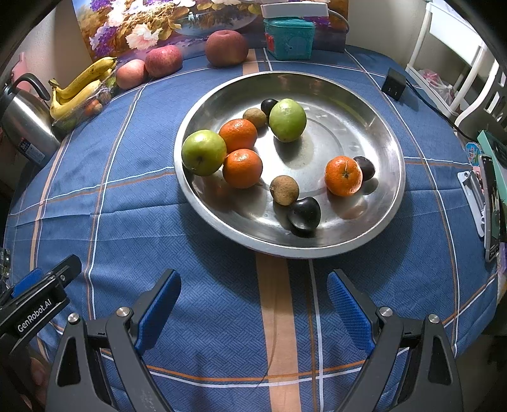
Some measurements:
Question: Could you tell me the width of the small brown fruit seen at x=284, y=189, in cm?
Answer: 2.3 centimetres

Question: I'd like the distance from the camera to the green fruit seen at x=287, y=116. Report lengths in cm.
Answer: 16.7 centimetres

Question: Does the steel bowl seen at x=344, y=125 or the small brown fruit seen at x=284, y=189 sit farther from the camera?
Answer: the steel bowl

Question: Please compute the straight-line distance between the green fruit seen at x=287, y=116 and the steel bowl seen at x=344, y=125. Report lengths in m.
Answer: 0.086 metres

